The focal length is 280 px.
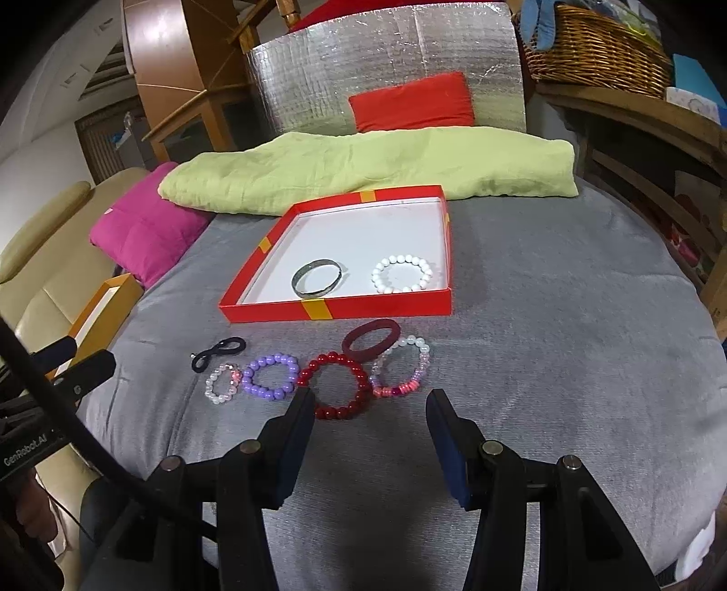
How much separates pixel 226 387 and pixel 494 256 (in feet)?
1.072

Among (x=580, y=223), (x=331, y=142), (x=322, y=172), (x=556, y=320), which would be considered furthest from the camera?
(x=331, y=142)

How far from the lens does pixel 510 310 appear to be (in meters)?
0.239

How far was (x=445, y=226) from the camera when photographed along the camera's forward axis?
12.61 inches

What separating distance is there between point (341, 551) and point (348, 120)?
45.57 inches

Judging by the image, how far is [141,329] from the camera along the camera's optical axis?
376 mm

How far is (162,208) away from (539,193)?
0.822 meters

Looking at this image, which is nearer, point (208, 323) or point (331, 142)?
point (208, 323)

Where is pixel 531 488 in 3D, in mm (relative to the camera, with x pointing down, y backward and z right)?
(50, -61, 48)

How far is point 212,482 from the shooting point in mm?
64

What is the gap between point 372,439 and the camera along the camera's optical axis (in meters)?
0.187

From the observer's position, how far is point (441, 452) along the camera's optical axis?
92 millimetres

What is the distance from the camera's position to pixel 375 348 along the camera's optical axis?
23.9cm

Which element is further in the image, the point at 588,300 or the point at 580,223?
the point at 580,223

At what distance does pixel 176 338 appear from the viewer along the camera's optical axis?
326mm

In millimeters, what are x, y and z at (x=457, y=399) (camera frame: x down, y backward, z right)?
(58, -193, 65)

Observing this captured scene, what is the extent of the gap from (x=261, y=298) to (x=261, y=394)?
0.485 feet

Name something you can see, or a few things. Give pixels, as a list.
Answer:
- black cable [68, 423]
